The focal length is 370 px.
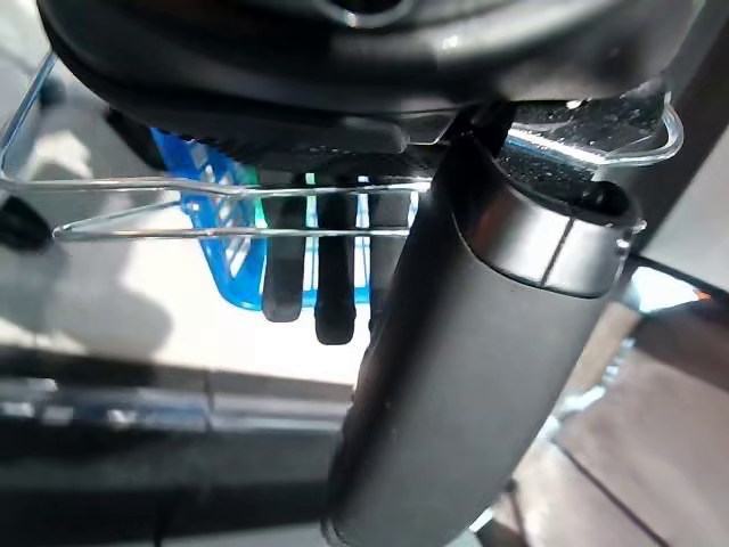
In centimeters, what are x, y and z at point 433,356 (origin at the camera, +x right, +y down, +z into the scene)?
(1.1, 1.6, 6.7)

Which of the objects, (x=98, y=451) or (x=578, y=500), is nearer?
(x=98, y=451)

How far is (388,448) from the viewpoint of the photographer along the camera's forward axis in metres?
0.075

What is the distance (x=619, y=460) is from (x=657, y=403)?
0.499ft

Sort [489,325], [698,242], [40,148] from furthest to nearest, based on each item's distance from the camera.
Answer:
[698,242], [40,148], [489,325]

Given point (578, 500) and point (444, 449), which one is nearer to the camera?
point (444, 449)

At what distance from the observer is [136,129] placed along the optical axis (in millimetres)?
452

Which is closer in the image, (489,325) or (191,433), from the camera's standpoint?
(489,325)

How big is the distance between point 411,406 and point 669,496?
3.227 ft

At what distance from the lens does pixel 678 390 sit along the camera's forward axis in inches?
30.00

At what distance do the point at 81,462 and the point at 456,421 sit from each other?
611 millimetres

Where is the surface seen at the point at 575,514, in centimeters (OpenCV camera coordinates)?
(48.1, 58.8, 87.5)

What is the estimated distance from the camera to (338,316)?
154 millimetres

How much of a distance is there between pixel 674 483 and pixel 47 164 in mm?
1176

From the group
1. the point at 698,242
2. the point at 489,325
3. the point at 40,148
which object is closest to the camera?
the point at 489,325

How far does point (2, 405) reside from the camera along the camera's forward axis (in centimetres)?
43.9

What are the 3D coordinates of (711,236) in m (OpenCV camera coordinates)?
(0.570, -0.053, 0.619)

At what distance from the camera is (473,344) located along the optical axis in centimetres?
6.5

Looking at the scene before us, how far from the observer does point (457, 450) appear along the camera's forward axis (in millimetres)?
73

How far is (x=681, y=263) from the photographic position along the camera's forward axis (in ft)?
2.119

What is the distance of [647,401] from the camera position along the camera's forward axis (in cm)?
80.0
